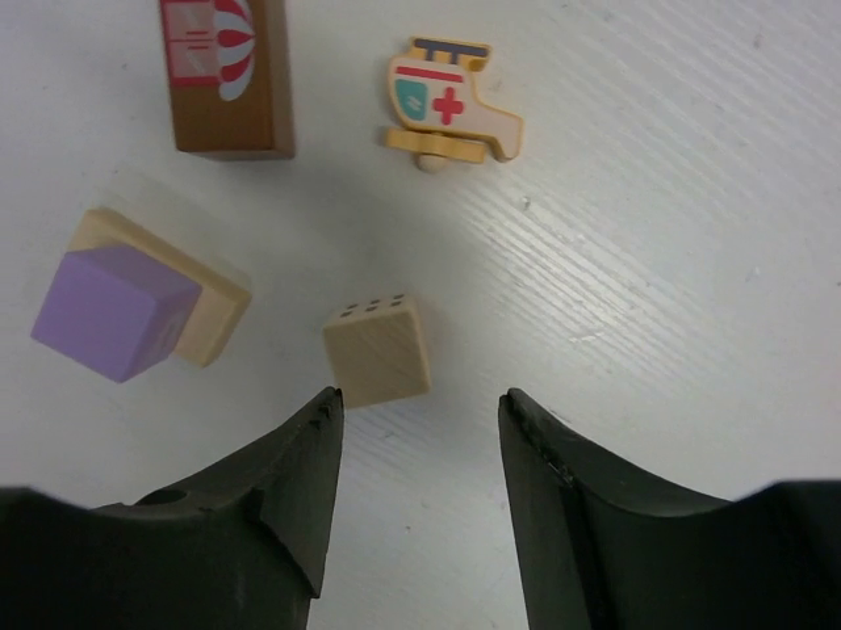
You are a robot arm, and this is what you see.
Q1. From the camera's angle, does the small pale block located at x=224, y=302 head right if it's pushed away from the dotted pale wooden cube located at x=375, y=344?
(A) no
(B) yes
A1. (A)

Q2. Which is horizontally closer to the image's right edge, the dotted pale wooden cube located at x=375, y=344 or the small purple wooden cube located at x=114, y=311?
(A) the small purple wooden cube
(B) the dotted pale wooden cube
A2. (B)

Q3. Which side, left or right, should the arm veer to deliberately nudge the small pale block located at x=224, y=302?
(A) right
(B) left
A3. (B)

